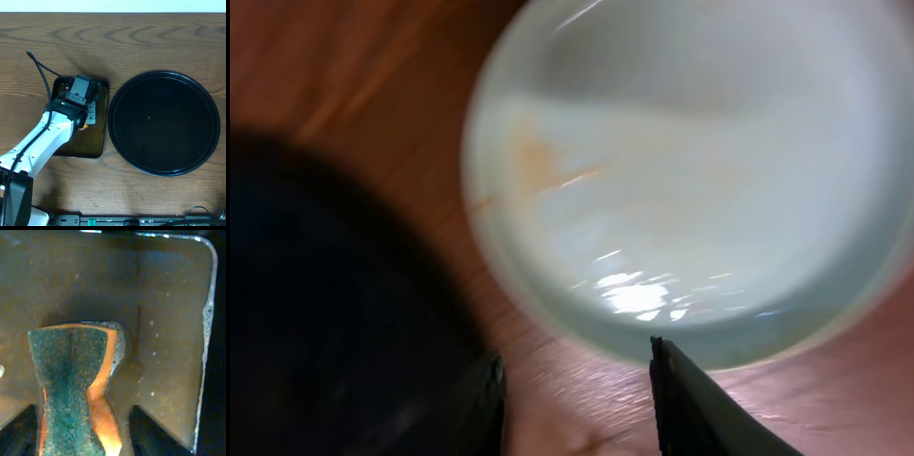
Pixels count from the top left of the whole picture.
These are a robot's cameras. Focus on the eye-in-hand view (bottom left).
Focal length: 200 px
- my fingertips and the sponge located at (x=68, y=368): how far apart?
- 0.024 m
